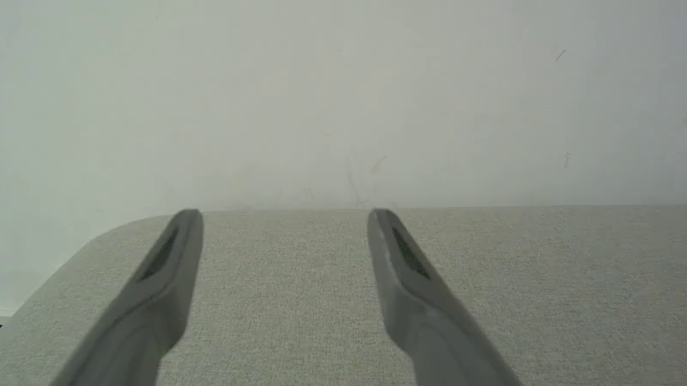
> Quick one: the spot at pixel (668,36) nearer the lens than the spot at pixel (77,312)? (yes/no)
no
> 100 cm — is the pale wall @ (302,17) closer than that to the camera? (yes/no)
yes
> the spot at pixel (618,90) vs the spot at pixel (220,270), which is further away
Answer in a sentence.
I'd go with the spot at pixel (618,90).
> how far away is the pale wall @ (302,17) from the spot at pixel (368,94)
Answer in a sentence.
It's about 12.1 cm.
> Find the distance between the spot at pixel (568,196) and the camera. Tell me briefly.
About 58.1 cm from the camera.
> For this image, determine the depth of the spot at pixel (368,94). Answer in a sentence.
The camera is 51.8 cm from the spot at pixel (368,94).
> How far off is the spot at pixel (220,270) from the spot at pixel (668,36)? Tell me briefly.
~52.5 cm
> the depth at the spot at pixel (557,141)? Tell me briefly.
Somewhere near 54.2 cm.
